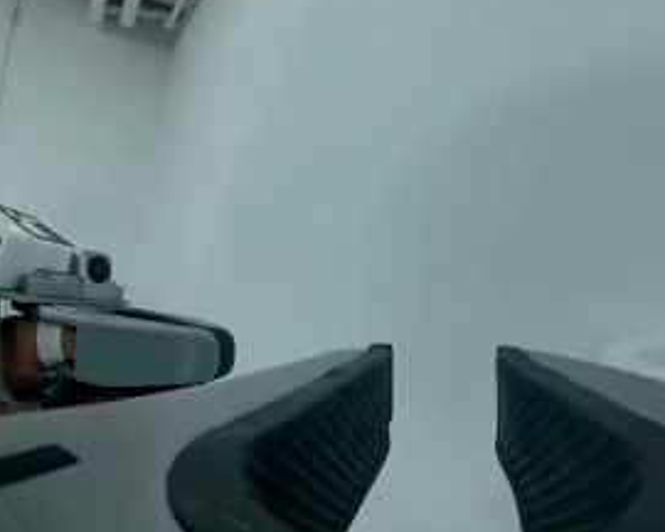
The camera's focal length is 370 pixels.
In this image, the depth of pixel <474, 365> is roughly 0.336 meters.
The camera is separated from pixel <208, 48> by 1.266 meters.
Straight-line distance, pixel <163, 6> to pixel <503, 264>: 2.464 meters.
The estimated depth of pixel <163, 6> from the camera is 1.864 meters.
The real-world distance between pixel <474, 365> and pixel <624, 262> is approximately 0.169 meters.
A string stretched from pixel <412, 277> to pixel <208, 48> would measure 1.319 meters.
